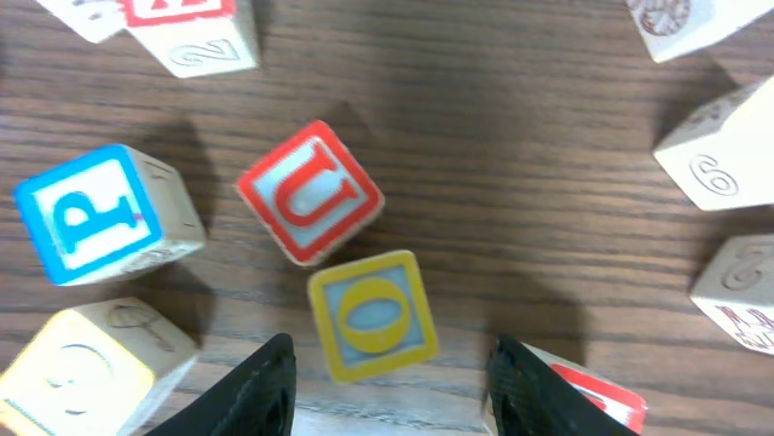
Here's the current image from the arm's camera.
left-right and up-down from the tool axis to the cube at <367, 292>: 0.005 m left / 0.009 m up
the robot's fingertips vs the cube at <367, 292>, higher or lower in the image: lower
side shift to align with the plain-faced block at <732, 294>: 0.112 m right
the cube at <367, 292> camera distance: 0.104 m
